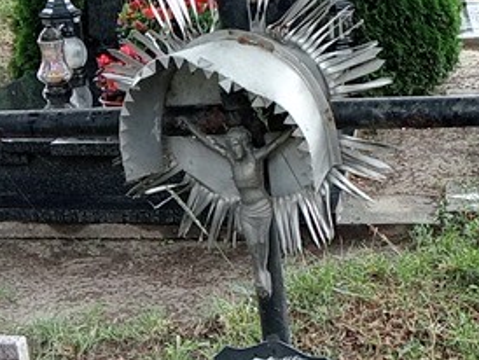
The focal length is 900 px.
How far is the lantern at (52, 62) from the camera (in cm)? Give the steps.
Opposite edges: (56, 28), (53, 108)
True span ~ 34.9 cm
Span in the image = sqrt((56 - 53)**2 + (108 - 28)**2) = 80 px
Depth = focal length * true span / span in the image = 900 * 34.9 / 80 = 392.6 cm
